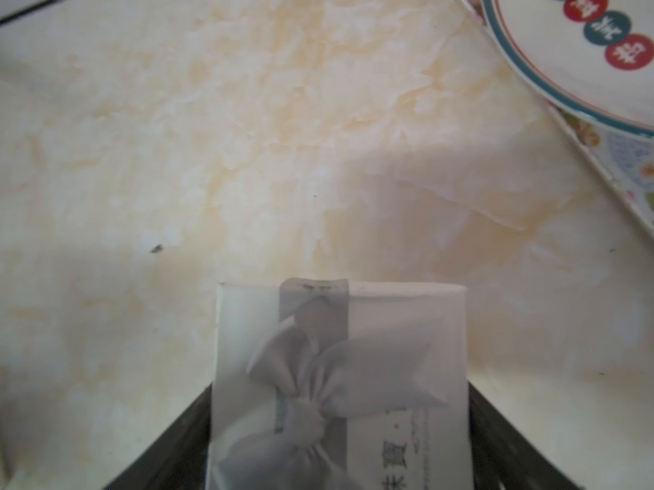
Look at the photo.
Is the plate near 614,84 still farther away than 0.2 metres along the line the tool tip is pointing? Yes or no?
no

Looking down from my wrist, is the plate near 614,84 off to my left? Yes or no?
no

